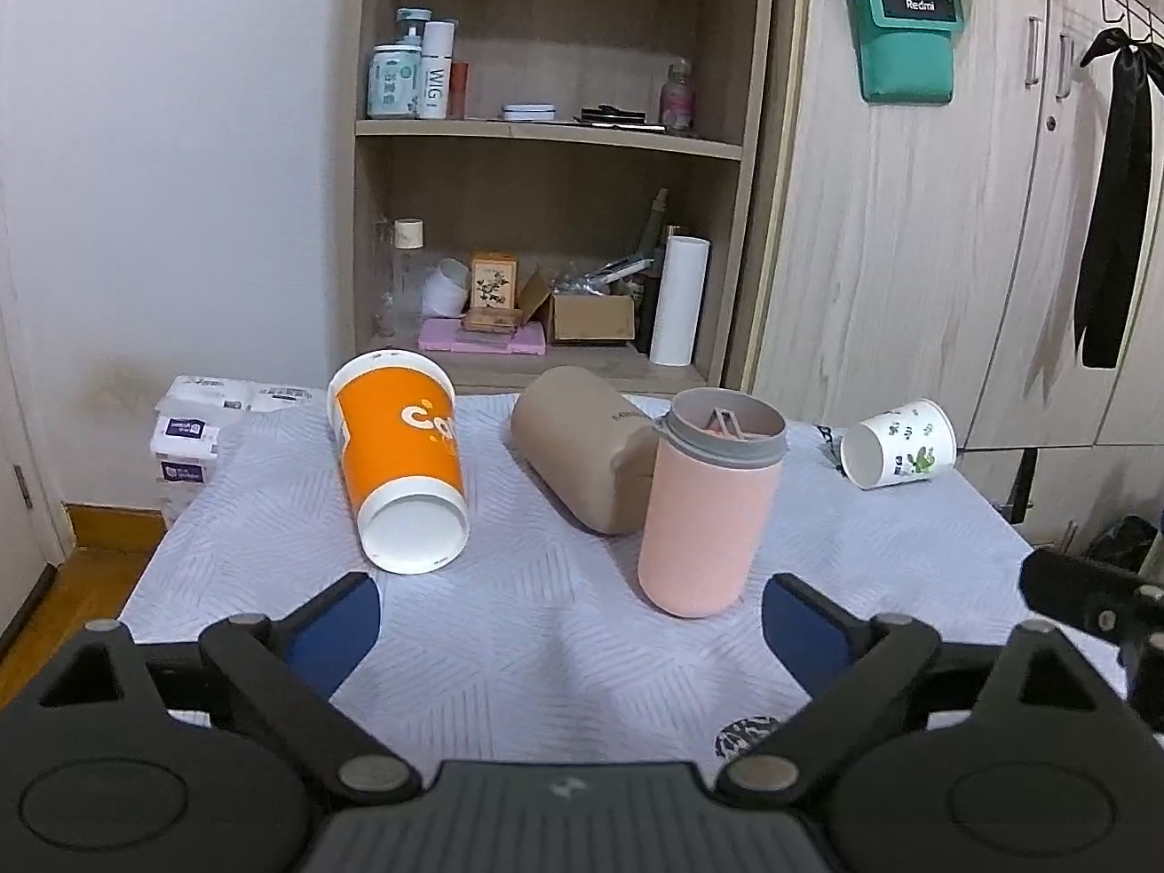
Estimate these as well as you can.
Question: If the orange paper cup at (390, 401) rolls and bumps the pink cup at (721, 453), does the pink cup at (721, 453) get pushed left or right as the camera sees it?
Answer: right

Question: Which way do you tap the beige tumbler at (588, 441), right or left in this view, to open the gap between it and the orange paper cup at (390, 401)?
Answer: right

